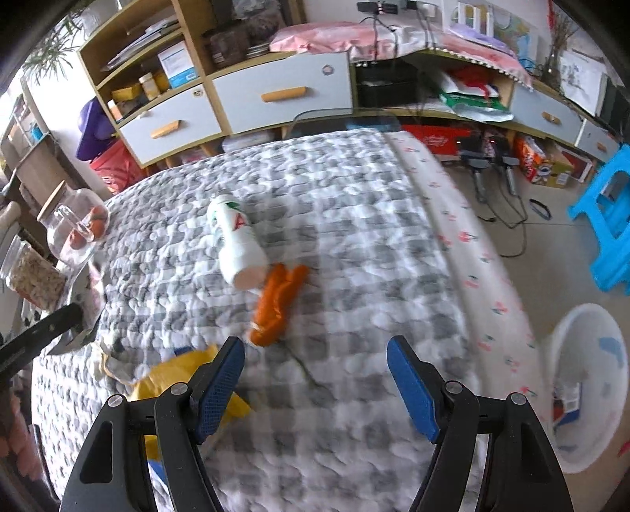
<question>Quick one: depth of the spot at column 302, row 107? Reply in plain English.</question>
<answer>Looks like 0.554 metres.</answer>
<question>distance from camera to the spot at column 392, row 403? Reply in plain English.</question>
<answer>I'd estimate 0.138 metres.</answer>
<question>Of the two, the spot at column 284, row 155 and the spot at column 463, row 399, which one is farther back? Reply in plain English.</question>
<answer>The spot at column 284, row 155, I'd say.</answer>
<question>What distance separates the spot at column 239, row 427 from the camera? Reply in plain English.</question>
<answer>About 0.142 metres from the camera.</answer>
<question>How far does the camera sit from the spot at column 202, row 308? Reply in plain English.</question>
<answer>Roughly 0.196 metres from the viewpoint.</answer>
